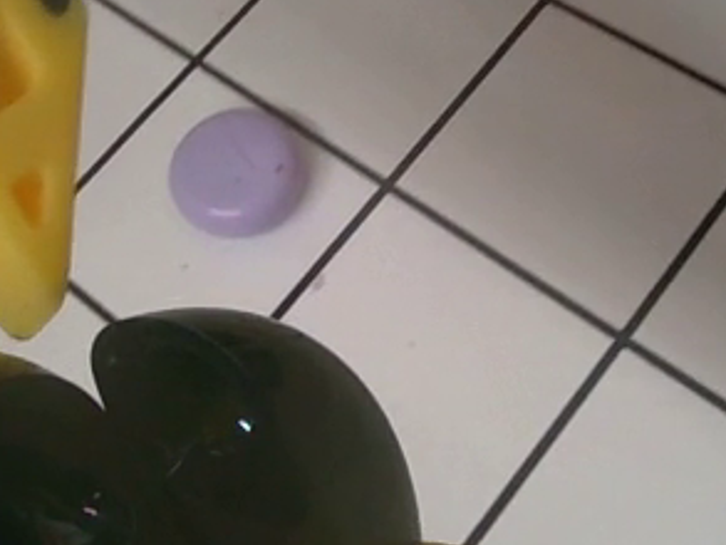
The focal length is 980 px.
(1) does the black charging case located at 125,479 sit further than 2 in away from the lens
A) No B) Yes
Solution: B
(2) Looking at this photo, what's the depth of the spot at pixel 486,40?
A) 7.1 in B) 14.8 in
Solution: B
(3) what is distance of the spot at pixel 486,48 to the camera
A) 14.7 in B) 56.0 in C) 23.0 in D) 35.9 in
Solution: A
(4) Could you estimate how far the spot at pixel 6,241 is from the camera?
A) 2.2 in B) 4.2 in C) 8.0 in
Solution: B
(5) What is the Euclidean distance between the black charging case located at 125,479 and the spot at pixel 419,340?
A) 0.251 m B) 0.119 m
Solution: A
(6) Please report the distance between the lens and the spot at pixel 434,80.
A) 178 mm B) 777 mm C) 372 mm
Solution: C
